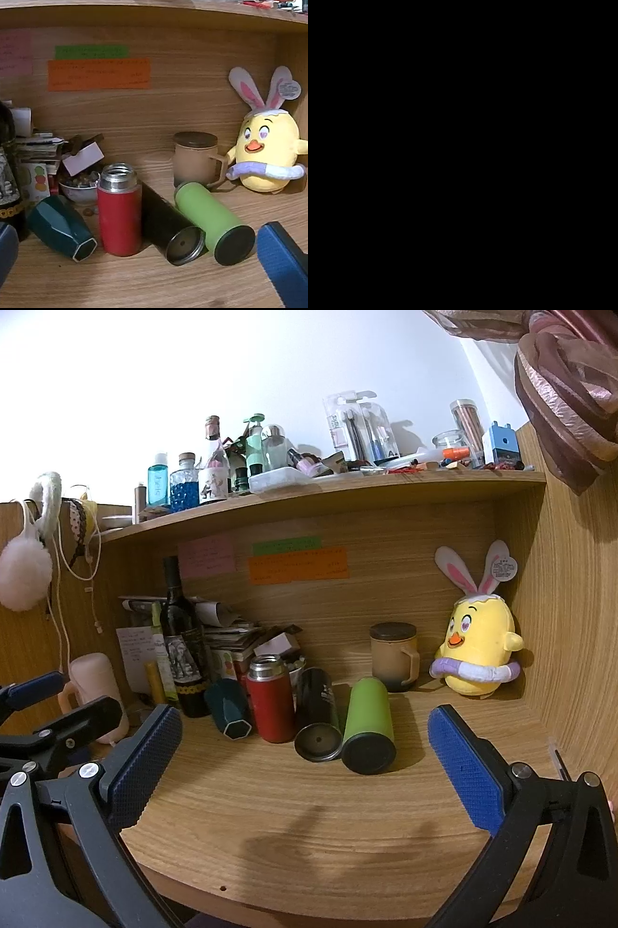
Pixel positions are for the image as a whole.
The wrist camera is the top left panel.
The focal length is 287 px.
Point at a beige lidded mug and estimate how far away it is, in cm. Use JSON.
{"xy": [195, 159], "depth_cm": 55.8}
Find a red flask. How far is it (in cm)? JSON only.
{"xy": [119, 210], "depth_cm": 36.9}
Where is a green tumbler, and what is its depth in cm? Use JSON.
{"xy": [212, 222], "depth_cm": 38.5}
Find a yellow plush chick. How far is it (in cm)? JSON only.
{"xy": [269, 154], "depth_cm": 52.8}
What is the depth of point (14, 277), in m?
0.334
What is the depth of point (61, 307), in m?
0.292
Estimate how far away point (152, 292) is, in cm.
32.3
